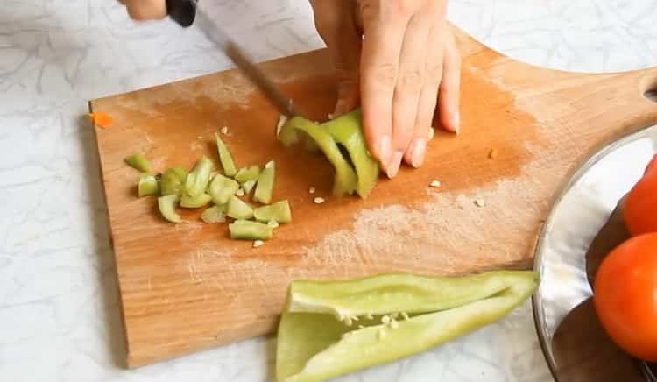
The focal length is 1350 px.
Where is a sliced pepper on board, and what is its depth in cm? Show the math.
Pixel: (355, 149)
Opposite edges: (342, 116), (371, 189)
Size in pixels = √((371 − 342)² + (189 − 116)²) = 79 px
Physical size ≈ 4.0 cm
Distance from the camera = focal length × physical size ÷ size in pixels = 1350 × 4.0 ÷ 79 = 68.4 cm
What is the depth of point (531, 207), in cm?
68.6
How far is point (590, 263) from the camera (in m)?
0.660
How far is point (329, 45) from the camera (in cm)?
72.8
